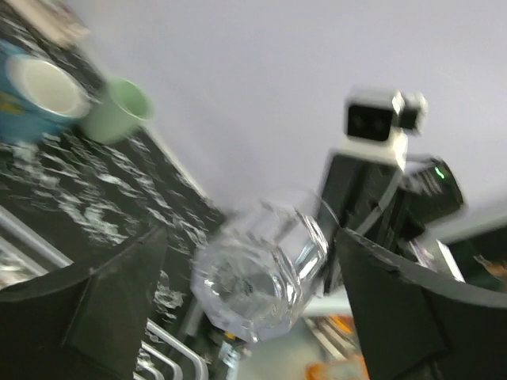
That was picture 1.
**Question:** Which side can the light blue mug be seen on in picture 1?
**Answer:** left

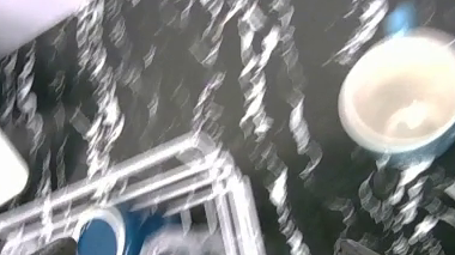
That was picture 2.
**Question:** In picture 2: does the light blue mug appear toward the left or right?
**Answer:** right

